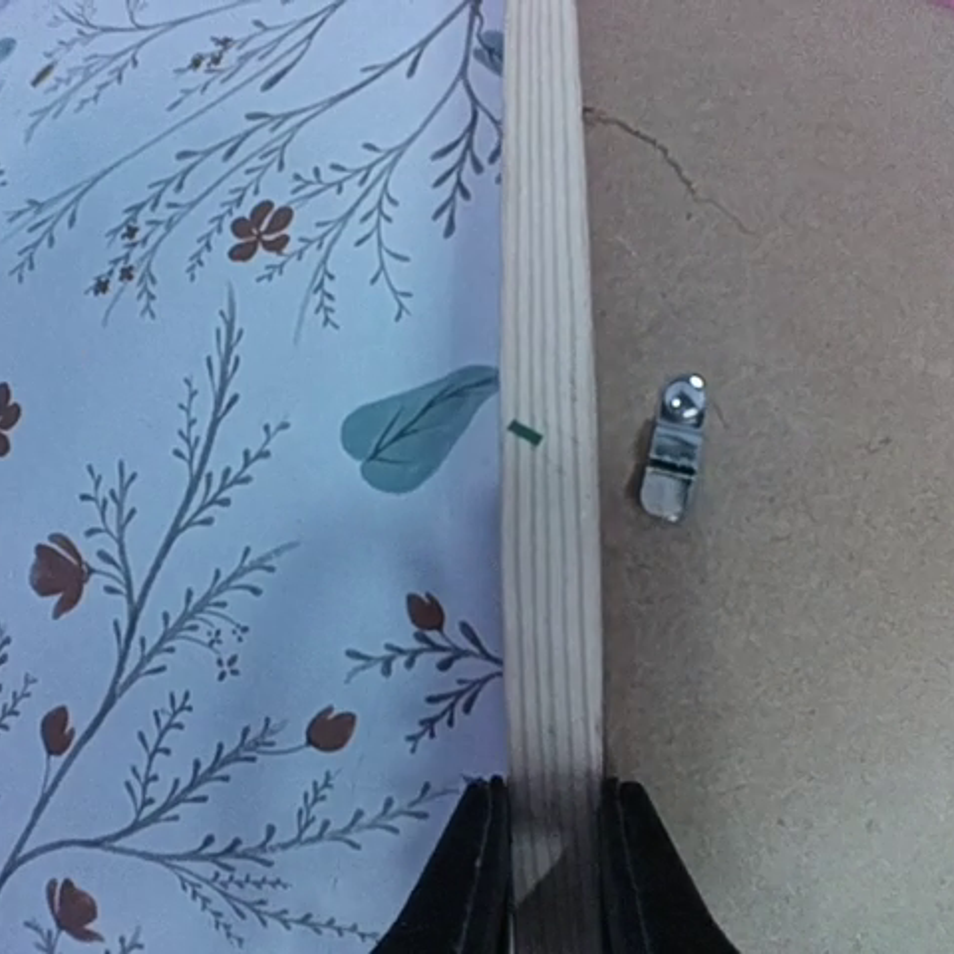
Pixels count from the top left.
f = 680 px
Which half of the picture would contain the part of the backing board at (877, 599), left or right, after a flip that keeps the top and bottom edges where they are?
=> left
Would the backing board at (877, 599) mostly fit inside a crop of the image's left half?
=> no
